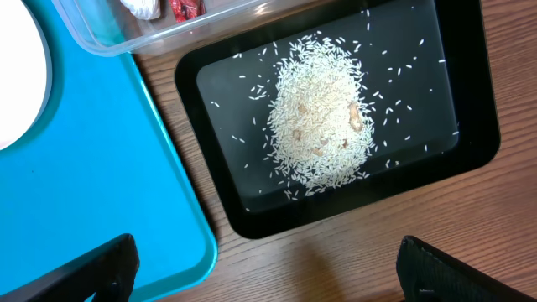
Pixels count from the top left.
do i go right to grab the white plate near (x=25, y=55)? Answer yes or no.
no
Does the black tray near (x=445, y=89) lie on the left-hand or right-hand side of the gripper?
right
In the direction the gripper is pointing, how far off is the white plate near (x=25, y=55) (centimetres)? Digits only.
19.9
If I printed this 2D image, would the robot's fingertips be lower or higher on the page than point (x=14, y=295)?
higher
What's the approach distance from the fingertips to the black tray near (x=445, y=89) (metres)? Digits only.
0.212
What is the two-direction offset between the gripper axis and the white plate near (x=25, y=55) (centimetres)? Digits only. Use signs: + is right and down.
(-23.2, -4.6)
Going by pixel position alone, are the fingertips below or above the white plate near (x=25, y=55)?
below
